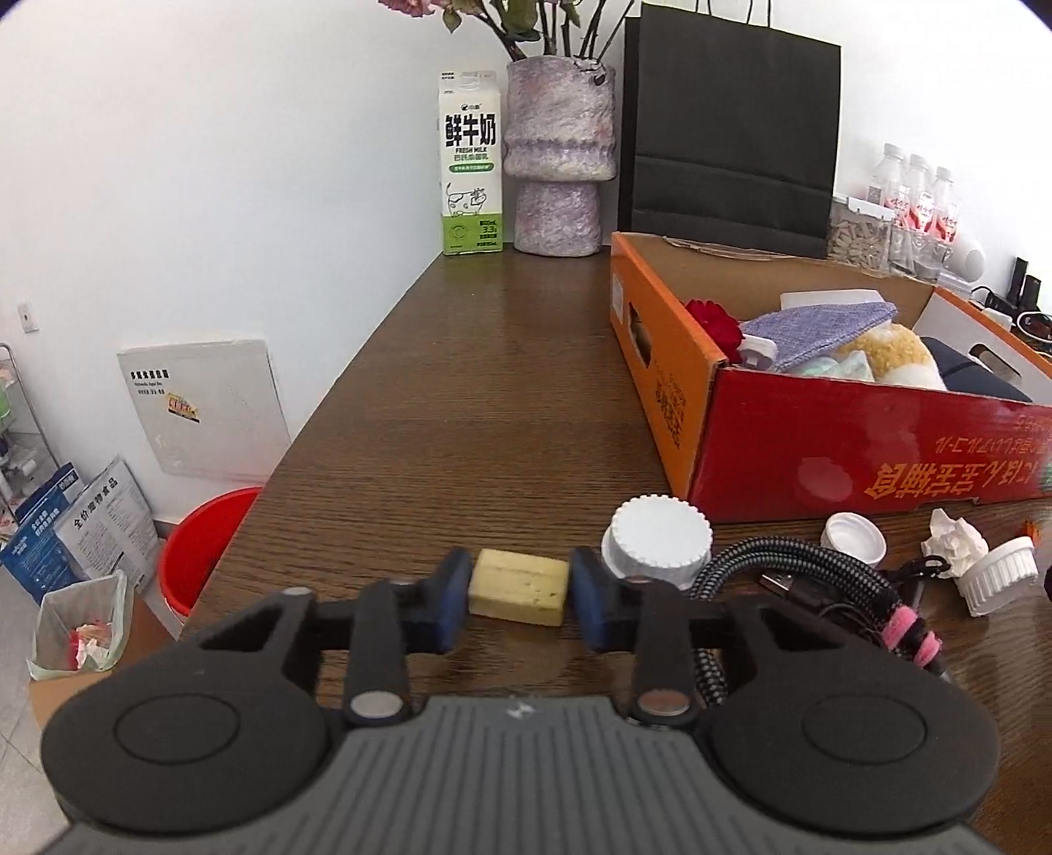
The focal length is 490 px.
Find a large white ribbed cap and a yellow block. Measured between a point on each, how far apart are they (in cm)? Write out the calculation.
Large white ribbed cap: at (655, 535), depth ≈ 16.7 cm
Yellow block: at (513, 586), depth ≈ 14.6 cm
Offset across the image ≈ 5.1 cm
Depth offset = 16.7 - 14.6 = 2.1 cm
Straight-line distance = √(offset across the image² + depth offset²) = √(5.1² + 2.1²) = 5.5 cm
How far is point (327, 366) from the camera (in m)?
0.79
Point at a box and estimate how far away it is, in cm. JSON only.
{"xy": [469, 96], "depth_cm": 46.0}
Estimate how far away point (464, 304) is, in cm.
41.3
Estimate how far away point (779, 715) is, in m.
0.05
